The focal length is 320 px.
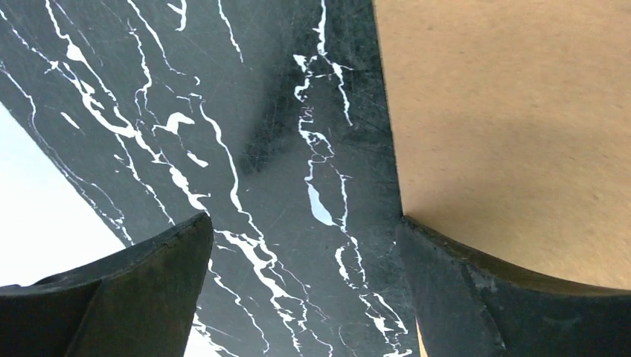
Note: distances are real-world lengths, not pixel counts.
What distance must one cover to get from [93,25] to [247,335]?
0.23 m

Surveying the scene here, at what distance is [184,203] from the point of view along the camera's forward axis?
179 millimetres

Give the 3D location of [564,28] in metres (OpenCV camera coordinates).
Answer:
(0.075, -0.045, 0.094)

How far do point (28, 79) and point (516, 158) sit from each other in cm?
21.8

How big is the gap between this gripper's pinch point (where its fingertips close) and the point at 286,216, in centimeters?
2.0

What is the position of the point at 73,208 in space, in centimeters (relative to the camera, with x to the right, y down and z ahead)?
(-15.4, 1.8, 20.7)

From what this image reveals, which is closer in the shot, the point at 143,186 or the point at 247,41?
the point at 247,41

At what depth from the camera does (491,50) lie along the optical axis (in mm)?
102

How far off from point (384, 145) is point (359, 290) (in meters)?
0.10

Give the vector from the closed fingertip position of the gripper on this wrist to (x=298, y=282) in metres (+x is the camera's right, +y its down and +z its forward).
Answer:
(-0.004, 0.045, 0.050)

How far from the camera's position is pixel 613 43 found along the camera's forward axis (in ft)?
0.30

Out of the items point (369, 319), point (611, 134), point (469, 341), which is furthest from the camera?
point (369, 319)

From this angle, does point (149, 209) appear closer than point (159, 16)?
No

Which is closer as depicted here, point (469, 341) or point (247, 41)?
point (469, 341)

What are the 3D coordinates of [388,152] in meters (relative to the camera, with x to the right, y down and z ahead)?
(0.032, -0.012, 0.132)

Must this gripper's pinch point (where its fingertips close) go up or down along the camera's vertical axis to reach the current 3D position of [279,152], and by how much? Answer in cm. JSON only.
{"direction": "up", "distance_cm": 3.1}

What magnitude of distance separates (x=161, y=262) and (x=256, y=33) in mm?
84

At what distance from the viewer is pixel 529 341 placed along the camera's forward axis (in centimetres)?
6.2

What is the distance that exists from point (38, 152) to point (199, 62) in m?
0.13

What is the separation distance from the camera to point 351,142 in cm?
13.3

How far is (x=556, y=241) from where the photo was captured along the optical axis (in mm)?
137

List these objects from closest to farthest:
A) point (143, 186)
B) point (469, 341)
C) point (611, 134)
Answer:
point (469, 341), point (611, 134), point (143, 186)

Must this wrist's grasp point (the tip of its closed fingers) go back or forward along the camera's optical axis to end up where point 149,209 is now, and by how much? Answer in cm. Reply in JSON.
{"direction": "forward", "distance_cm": 4.0}

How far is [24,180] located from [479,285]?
0.833 feet

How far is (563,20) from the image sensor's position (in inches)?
3.65

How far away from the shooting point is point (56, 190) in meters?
0.20

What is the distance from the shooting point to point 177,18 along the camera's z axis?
11.8 cm
